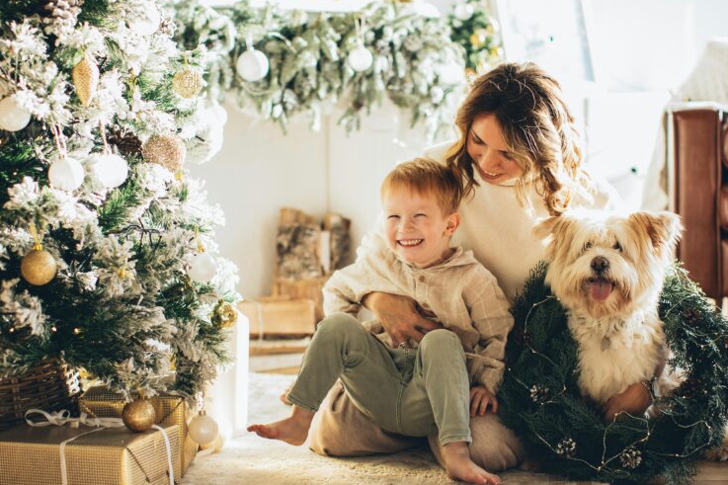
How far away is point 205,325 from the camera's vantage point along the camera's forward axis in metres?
2.24

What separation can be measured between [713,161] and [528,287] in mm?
1540

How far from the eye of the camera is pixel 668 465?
2165 mm

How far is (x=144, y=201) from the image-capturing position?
2.16 m

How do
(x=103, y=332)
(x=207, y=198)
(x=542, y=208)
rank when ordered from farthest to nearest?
(x=207, y=198) → (x=542, y=208) → (x=103, y=332)

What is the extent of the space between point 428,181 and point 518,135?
0.23 meters

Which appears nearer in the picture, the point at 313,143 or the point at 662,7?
the point at 313,143

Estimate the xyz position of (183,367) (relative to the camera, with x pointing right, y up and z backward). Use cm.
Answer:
(-40, -27, -223)

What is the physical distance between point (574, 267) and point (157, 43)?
1.02 metres

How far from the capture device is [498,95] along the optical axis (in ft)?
7.83

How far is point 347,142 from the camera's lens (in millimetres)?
4133

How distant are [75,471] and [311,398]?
0.53 meters

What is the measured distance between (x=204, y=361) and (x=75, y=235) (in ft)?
1.31

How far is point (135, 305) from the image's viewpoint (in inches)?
82.0

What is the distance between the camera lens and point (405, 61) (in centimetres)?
386

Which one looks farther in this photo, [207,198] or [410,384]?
[207,198]

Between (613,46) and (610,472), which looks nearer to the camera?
(610,472)

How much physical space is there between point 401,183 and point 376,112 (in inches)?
69.9

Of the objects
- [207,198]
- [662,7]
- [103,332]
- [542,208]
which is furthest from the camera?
[662,7]

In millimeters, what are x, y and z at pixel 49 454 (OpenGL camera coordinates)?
(-621, -420, -2023)

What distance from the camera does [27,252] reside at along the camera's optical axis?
1980 millimetres

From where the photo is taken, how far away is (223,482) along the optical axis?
2.25 metres

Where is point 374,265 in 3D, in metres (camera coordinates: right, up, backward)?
(0.03, -0.05, -2.45)
